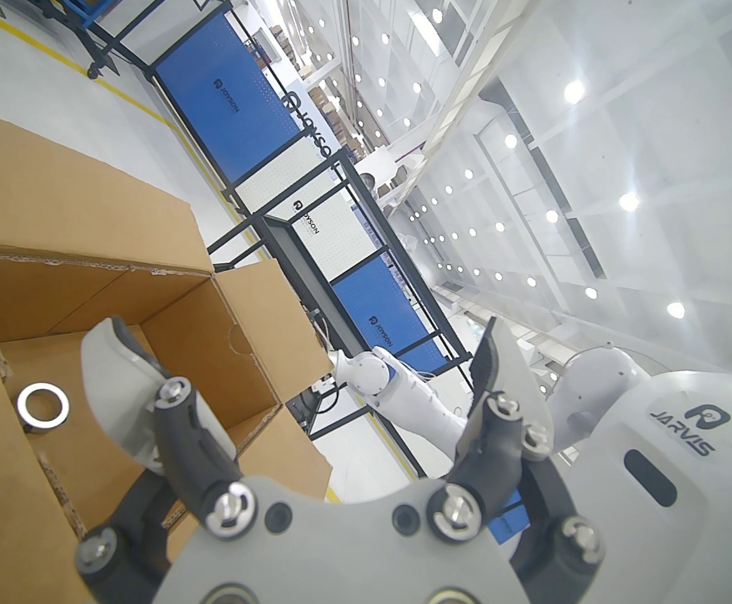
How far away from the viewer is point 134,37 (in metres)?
2.357

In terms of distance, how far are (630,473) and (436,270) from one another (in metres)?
6.306

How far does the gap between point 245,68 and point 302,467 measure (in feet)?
11.696

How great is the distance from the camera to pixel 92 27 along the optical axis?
1978 mm

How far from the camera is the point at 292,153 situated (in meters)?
2.936

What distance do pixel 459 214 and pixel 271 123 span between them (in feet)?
14.043

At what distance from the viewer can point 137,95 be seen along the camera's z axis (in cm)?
231.0

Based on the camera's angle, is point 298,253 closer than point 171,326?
No

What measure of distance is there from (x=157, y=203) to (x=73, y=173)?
4.39 inches

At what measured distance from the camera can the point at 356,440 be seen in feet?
8.313

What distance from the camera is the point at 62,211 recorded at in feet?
0.753

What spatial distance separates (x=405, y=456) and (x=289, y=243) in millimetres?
2887

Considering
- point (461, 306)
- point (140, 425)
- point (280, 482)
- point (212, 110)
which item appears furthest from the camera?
point (461, 306)

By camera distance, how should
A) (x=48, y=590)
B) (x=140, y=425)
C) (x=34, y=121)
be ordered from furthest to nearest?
(x=34, y=121), (x=48, y=590), (x=140, y=425)

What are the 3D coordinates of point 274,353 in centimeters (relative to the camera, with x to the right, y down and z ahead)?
(-14.5, 8.1, 46.2)

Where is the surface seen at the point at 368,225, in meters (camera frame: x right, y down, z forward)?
(0.027, -0.765, 3.019)

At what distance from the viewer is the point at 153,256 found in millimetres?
325

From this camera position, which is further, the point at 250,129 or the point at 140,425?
the point at 250,129

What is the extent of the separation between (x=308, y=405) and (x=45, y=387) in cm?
109.7

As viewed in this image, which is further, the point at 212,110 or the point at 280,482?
the point at 212,110

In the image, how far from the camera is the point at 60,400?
0.907ft

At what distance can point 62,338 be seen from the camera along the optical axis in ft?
1.056

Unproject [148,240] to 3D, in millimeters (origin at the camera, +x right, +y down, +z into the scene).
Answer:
(-252, -72, 325)
